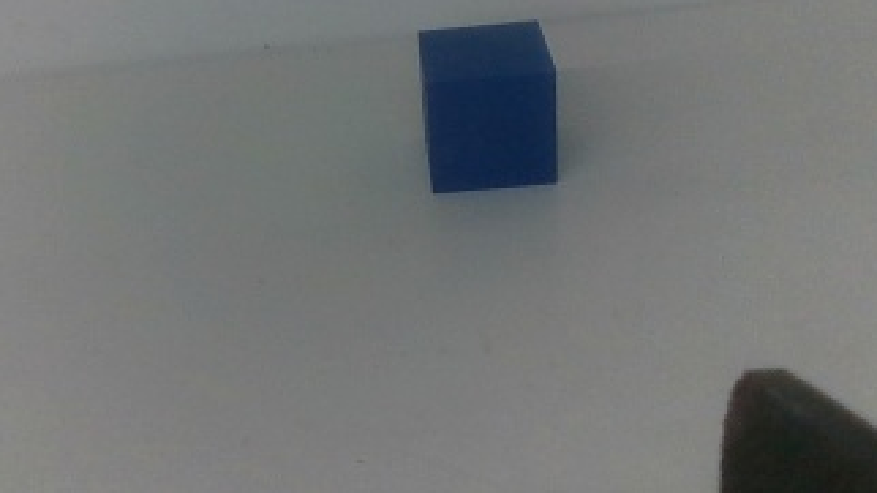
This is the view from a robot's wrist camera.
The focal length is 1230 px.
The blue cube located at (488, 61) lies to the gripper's right.
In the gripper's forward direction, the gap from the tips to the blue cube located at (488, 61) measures 371 millimeters.
